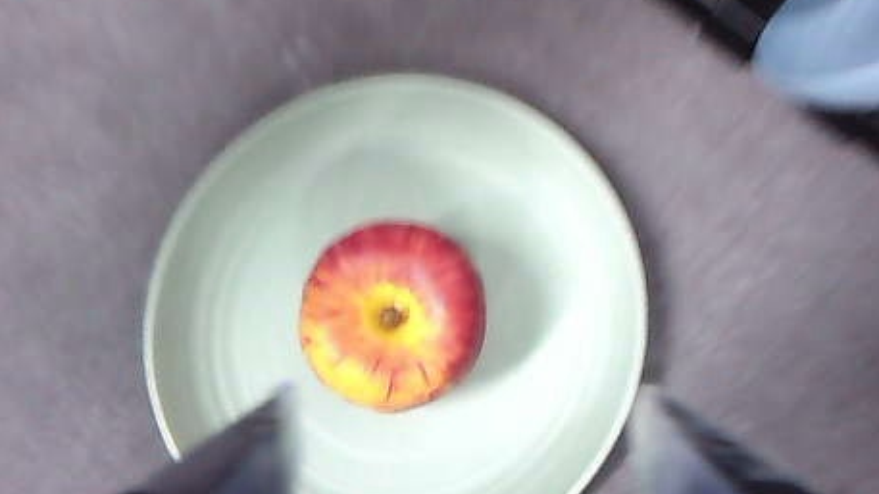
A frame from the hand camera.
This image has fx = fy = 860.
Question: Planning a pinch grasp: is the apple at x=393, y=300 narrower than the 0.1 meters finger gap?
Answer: Yes.

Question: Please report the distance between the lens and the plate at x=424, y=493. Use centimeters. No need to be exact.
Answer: Around 34 centimeters.

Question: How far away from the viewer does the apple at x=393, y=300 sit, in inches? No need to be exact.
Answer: Around 12 inches.

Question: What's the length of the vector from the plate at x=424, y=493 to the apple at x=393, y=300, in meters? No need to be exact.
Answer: Around 0.09 meters.

